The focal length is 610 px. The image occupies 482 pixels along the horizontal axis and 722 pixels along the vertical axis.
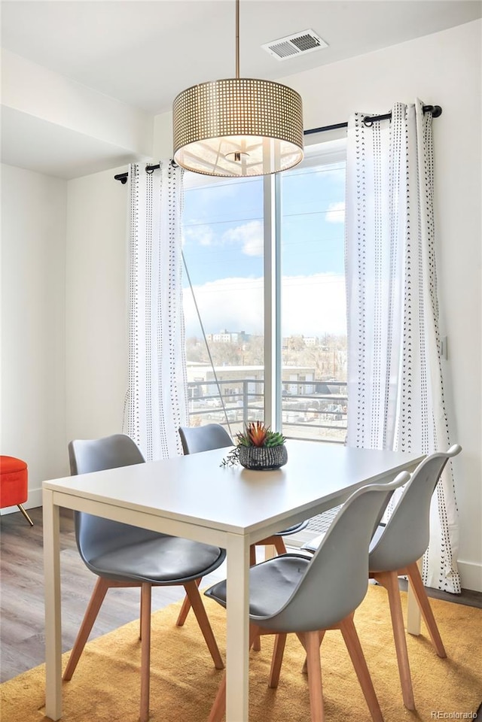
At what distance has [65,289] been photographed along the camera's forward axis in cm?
492

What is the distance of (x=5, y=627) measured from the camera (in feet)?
8.37

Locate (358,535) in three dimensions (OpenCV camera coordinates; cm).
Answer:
(31, 46, 158)

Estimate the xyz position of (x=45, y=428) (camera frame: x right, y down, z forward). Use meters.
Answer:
(-1.54, 0.53, 4.79)

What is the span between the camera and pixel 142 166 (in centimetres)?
419

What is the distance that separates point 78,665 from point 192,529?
40.8 inches

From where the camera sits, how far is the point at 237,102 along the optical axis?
6.57 ft

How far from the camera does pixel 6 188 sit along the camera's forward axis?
4.47 metres

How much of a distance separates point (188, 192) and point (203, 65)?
1.04m

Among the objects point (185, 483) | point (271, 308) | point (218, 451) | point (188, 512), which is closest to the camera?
point (188, 512)

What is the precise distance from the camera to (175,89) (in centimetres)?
388

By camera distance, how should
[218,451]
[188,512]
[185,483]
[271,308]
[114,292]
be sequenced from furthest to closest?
[114,292] > [271,308] > [218,451] > [185,483] > [188,512]

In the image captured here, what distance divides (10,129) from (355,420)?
2.71 meters

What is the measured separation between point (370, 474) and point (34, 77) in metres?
2.97

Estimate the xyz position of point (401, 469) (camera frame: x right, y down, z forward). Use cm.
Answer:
(61, 42, 232)

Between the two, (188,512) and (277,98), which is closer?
(188,512)

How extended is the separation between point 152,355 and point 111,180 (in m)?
1.45

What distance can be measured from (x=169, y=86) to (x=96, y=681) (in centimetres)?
334

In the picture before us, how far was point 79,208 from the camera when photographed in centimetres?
480

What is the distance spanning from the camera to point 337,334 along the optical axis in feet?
12.3

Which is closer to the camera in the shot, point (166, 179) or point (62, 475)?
point (166, 179)

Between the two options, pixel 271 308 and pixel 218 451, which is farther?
pixel 271 308

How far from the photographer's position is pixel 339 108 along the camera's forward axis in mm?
3477
